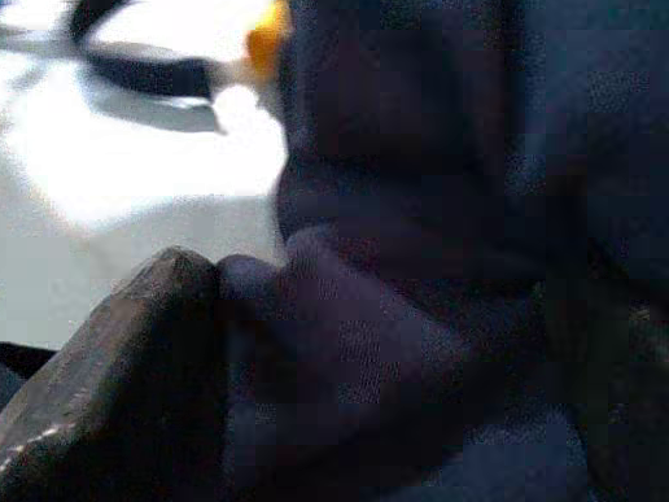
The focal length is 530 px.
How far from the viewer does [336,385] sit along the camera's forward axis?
0.083 meters

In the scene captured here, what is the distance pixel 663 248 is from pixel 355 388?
0.155 feet

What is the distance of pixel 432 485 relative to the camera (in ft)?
0.276

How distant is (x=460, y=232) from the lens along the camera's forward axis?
0.089 metres

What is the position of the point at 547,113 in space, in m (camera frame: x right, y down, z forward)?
(0.026, -0.017, 0.065)

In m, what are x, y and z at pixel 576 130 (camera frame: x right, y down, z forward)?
(0.029, -0.015, 0.063)

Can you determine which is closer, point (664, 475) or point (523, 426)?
point (664, 475)

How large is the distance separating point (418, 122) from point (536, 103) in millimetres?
20

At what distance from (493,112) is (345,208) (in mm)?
32

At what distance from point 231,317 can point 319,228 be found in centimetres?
2.2

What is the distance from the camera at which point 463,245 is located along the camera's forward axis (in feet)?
0.292

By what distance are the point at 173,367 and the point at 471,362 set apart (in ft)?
0.153

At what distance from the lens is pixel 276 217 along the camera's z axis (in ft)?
0.337

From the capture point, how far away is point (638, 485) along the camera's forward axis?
0.071 metres

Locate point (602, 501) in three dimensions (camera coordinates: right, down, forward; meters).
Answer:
(0.041, 0.038, 0.080)

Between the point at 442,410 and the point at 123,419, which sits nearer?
the point at 123,419

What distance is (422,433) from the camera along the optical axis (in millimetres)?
86

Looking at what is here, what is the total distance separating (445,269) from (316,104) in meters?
0.035

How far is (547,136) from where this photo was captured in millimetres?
66

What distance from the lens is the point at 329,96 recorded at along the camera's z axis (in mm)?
86

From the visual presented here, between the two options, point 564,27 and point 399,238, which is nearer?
point 564,27
